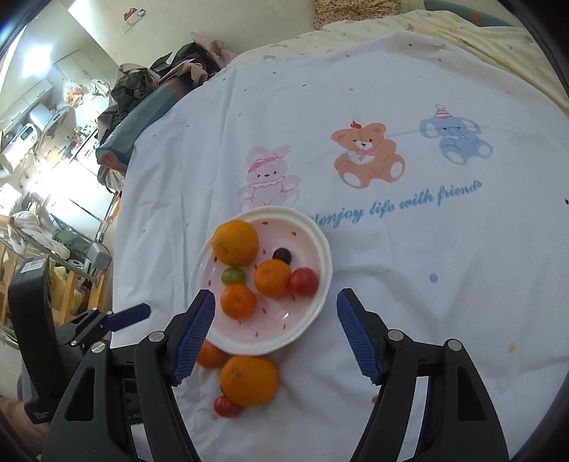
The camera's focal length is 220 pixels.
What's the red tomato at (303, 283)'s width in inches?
1.2
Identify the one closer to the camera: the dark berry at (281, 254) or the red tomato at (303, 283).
red tomato
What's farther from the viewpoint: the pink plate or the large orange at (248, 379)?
pink plate
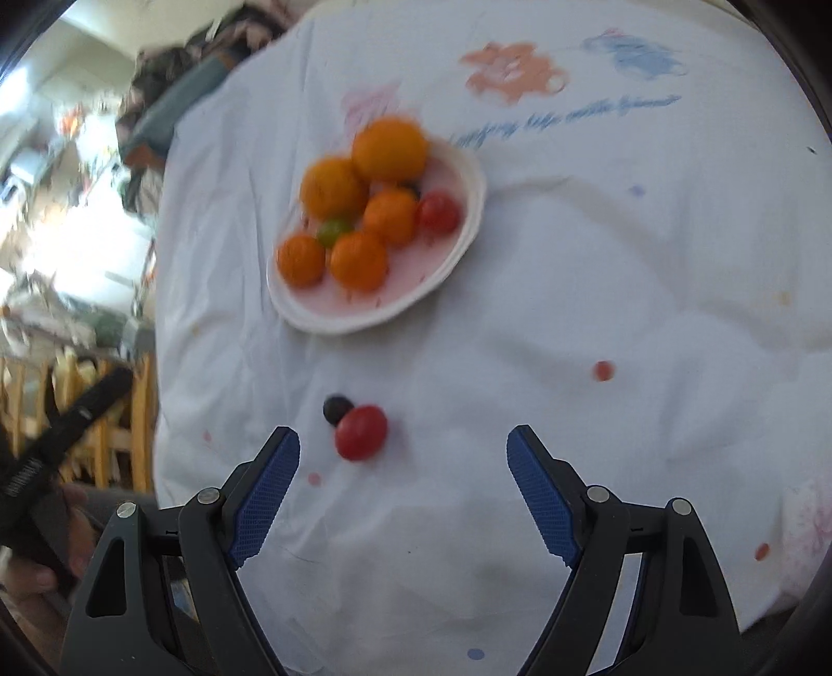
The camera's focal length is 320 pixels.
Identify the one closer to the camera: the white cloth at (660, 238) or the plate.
white cloth
